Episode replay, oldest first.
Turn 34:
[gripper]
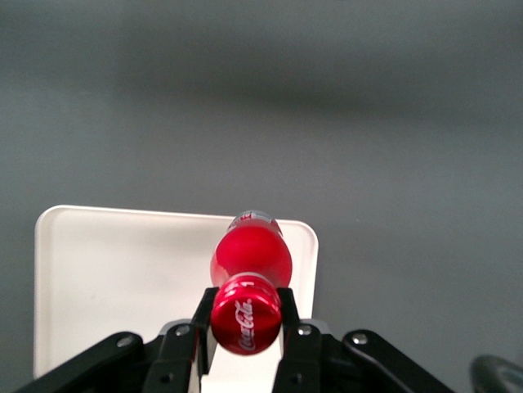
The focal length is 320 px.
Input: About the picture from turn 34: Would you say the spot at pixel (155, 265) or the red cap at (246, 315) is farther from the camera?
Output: Looks like the spot at pixel (155, 265).
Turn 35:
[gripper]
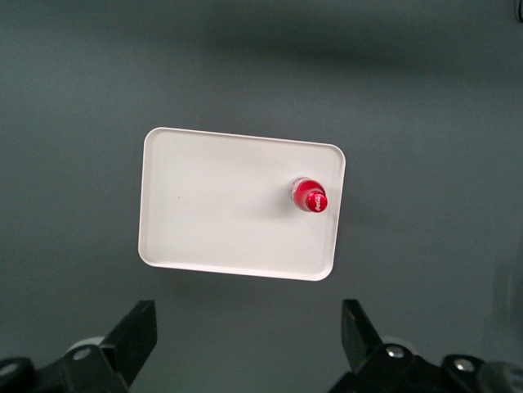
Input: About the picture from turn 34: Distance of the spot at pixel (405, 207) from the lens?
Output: Looks like 0.459 m.
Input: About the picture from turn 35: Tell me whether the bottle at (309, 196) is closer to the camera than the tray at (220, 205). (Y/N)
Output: Y
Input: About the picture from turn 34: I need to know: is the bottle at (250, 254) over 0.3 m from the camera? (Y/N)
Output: N
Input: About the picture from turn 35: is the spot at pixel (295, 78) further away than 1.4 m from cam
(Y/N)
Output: N
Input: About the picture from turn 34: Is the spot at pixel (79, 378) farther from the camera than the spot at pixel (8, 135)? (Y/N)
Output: N
